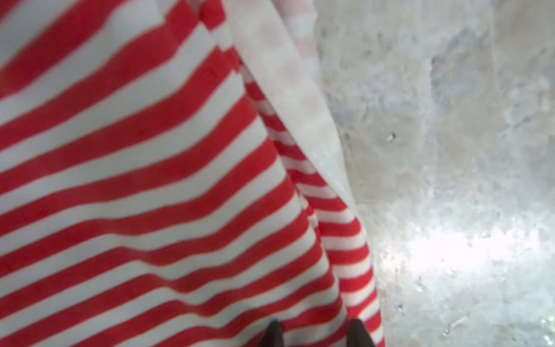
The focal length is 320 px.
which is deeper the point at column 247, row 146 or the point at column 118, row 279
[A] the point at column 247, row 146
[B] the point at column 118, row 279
B

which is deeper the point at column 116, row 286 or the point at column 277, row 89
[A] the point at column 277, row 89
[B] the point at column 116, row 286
B

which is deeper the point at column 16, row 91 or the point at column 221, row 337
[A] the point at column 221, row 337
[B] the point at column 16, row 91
A

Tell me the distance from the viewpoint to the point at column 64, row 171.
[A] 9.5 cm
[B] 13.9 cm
A

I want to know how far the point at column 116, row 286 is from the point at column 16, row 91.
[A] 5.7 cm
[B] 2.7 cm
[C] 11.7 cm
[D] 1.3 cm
A

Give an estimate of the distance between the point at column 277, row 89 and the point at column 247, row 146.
1.6 cm

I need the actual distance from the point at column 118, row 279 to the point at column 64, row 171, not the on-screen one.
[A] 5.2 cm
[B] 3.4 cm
B

